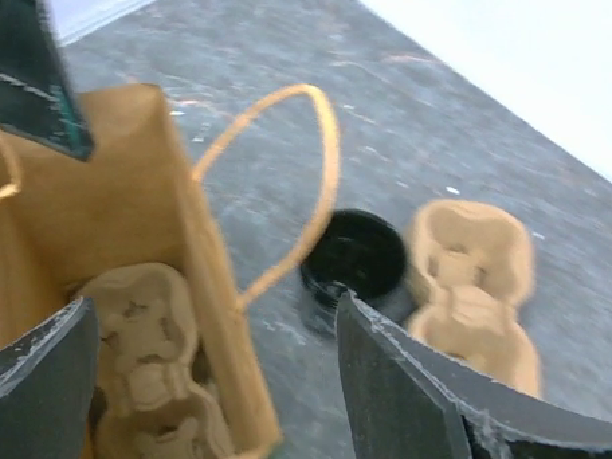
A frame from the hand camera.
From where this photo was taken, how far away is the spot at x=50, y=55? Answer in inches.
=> 10.5
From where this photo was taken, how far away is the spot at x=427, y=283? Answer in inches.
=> 20.1
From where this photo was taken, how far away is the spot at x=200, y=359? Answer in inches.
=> 18.6
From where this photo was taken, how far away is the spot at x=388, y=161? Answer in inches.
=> 26.7
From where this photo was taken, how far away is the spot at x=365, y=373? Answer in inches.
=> 4.8
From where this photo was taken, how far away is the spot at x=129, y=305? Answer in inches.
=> 19.4
